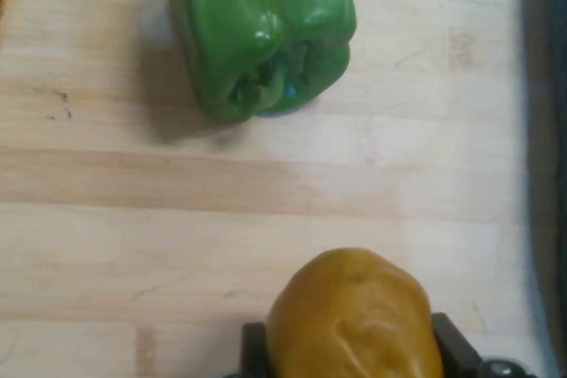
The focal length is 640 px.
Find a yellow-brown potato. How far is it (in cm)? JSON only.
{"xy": [361, 347], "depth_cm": 15.2}
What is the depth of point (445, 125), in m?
0.29
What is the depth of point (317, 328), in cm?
15.7
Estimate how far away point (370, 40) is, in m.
0.30
